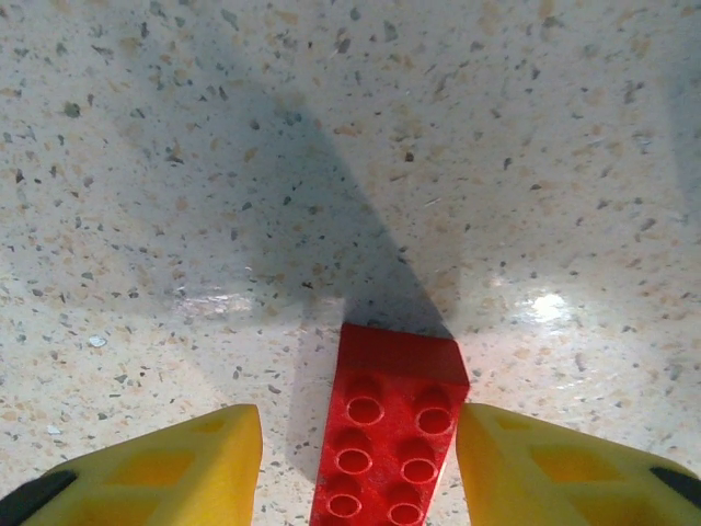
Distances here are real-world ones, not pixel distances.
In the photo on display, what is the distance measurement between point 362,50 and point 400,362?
0.229 feet

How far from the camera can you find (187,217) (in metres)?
0.105

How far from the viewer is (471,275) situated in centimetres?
10.8

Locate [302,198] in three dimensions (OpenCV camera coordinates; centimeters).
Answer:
(-1.2, -1.6, 10.2)

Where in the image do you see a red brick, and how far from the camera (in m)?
(388, 438), 0.105 m

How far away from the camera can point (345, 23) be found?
0.284ft

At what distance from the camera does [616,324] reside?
0.111 meters

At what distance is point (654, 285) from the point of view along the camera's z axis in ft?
0.349

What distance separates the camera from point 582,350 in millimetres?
115

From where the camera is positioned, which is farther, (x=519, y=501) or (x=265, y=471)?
(x=265, y=471)

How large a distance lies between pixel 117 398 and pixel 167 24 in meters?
0.105

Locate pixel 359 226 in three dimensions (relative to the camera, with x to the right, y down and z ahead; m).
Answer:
(0.002, -0.010, 0.104)

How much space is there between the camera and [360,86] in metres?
0.091

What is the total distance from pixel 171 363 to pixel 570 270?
11.1 cm

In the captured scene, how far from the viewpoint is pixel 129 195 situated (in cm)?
10.3

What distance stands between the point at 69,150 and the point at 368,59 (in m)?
0.072

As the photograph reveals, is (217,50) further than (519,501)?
Yes

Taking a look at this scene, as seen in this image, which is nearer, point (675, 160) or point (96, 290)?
point (675, 160)
